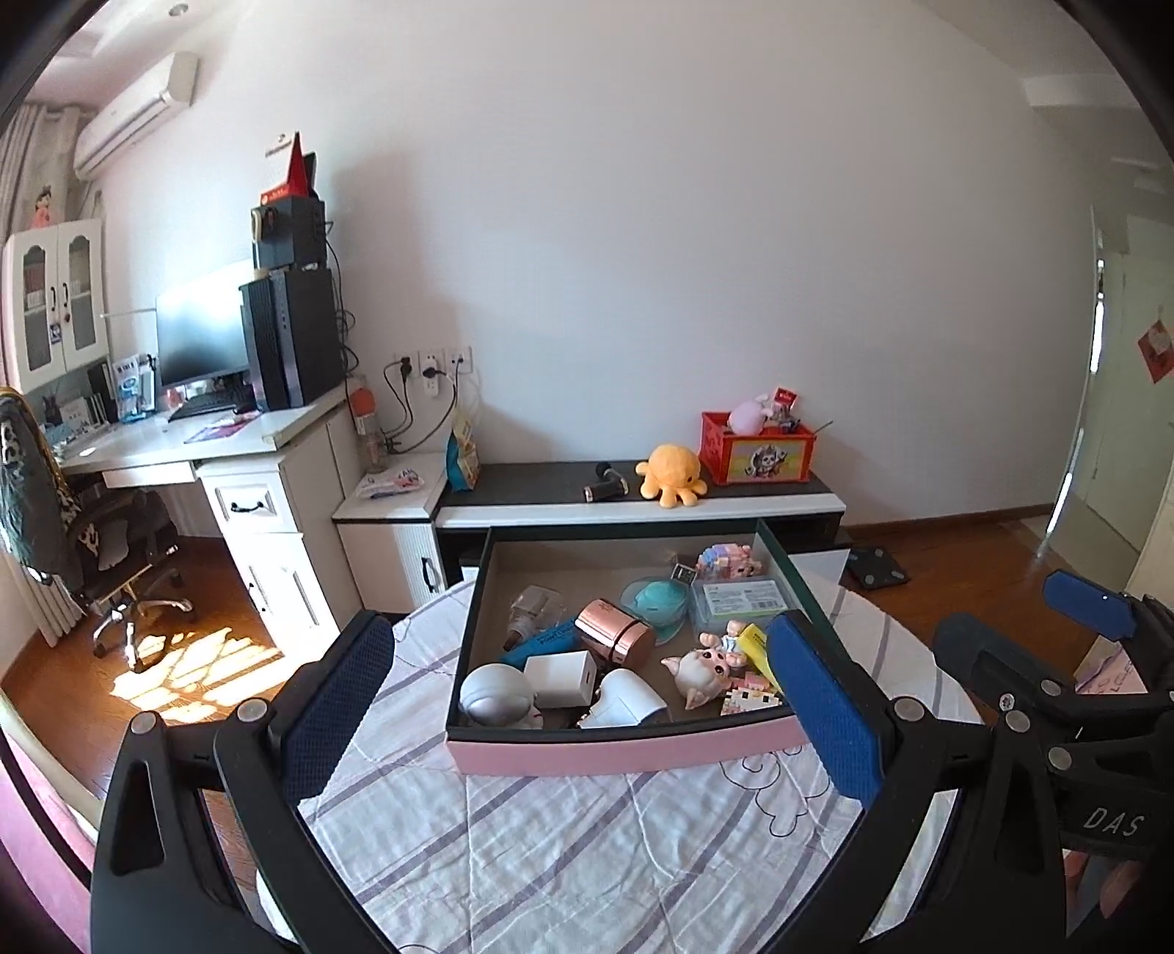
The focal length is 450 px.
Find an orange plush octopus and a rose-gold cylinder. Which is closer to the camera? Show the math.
Orange plush octopus: at (670, 474), depth ≈ 120.4 cm
Rose-gold cylinder: at (615, 633), depth ≈ 32.5 cm
Depths: 32.5 < 120.4
Closer: rose-gold cylinder
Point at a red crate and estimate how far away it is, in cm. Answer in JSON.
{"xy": [756, 450], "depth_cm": 127.2}
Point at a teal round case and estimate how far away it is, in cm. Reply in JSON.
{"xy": [657, 599], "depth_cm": 37.4}
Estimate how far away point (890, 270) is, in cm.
122.5
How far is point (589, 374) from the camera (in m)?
1.375
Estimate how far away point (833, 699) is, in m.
0.072
